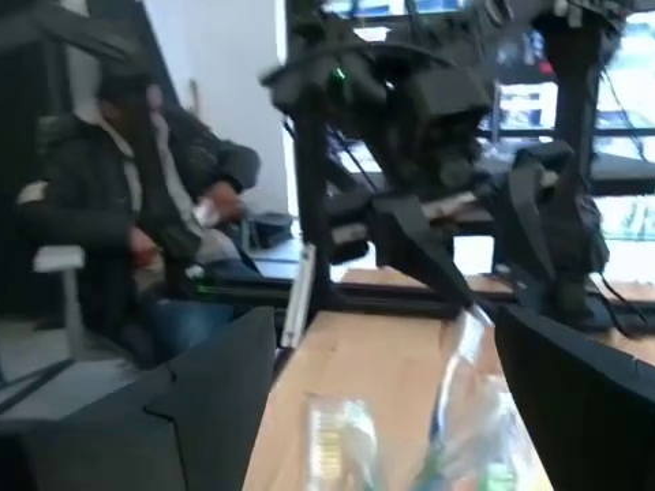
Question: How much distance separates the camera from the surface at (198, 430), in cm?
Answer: 6.5 cm.

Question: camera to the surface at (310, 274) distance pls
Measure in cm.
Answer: 64.5 cm.

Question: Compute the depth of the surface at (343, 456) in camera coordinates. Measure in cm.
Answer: 21.3 cm.

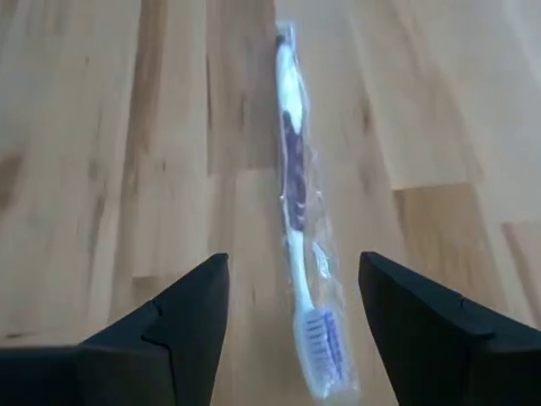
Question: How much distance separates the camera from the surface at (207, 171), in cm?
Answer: 18.8 cm.

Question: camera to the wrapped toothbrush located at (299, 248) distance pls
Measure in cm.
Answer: 16.7 cm.

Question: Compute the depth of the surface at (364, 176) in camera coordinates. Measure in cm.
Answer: 18.1 cm.

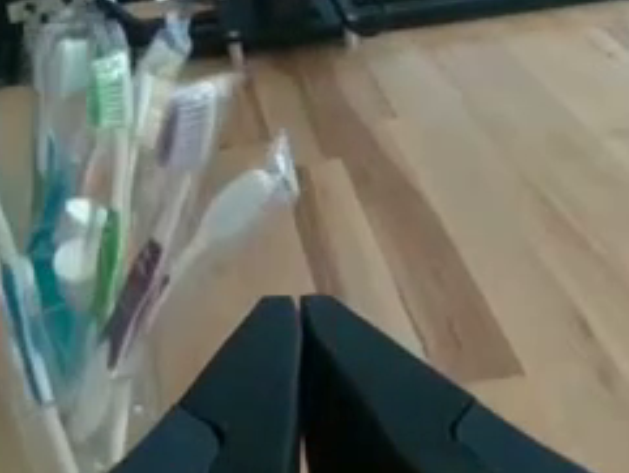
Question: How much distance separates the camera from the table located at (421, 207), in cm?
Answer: 54.9 cm.

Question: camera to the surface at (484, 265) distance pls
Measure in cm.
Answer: 49.7 cm.

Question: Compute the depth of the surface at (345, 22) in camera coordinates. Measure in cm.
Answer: 77.1 cm.

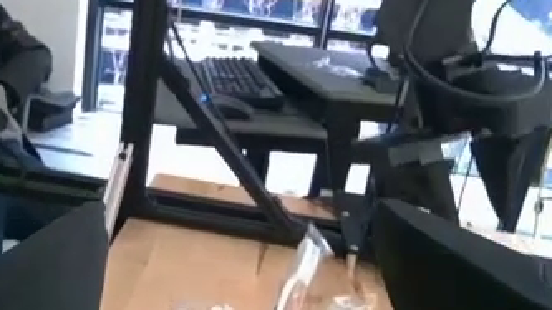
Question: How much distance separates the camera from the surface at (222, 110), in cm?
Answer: 105.0 cm.

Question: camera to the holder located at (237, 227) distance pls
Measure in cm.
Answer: 74.2 cm.

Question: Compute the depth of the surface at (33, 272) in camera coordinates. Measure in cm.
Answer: 7.0 cm.

